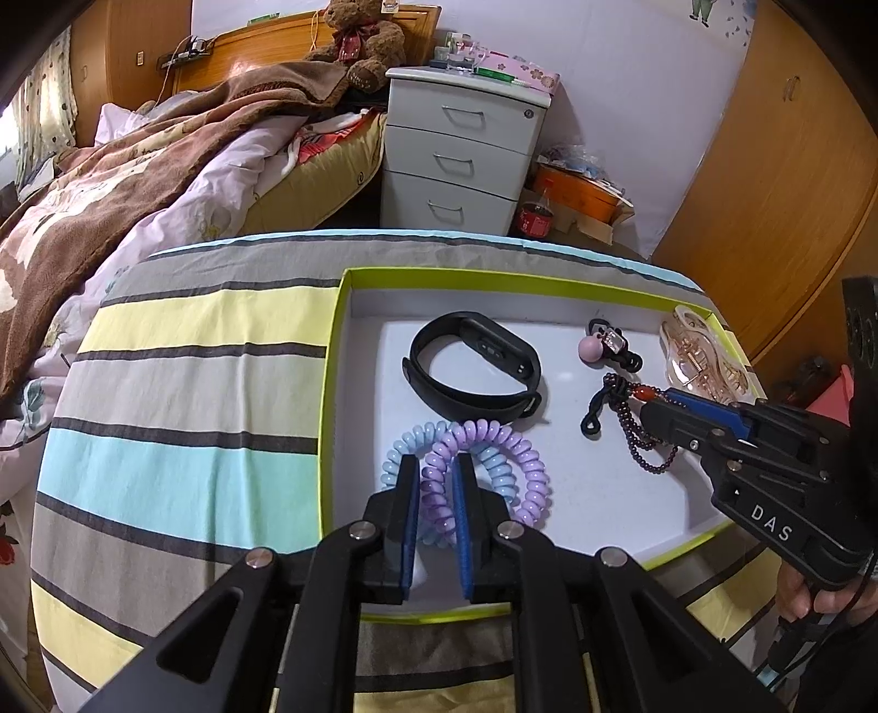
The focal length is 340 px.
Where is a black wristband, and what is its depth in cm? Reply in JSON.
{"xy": [480, 333], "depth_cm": 16.6}
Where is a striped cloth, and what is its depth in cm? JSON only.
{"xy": [181, 459], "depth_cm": 12.2}
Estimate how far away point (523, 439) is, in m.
0.153
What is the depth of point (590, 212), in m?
0.925
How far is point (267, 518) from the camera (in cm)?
11.7
